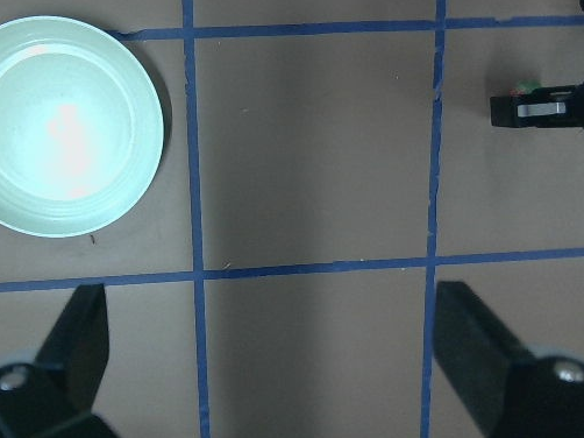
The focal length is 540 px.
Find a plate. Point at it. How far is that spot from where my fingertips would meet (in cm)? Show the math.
Where the fingertips would meet: pixel (269, 293), depth: about 15.9 cm
Plate: pixel (49, 119), depth: about 49.8 cm
Ahead = object depth - fingertip depth = 49.8 - 15.9 = 33.9 cm
Right of the fingertips: about -17.7 cm
Down from the fingertips: about -7.7 cm
Straight-line distance = sqrt(ahead^2 + right^2 + down^2) = sqrt(33.9^2 + (-17.7)^2 + (-7.7)^2) = 39.0 cm
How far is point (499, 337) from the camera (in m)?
0.11
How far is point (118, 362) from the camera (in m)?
0.55
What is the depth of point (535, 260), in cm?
56.5
